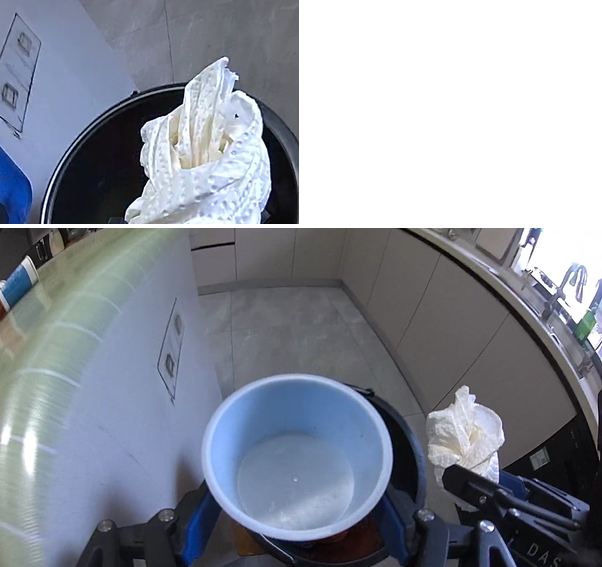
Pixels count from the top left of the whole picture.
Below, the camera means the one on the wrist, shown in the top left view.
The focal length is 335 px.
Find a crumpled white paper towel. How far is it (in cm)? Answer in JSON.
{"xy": [204, 196], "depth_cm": 10.1}
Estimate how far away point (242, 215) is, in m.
0.104
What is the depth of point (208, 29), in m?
1.331
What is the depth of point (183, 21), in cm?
140.3
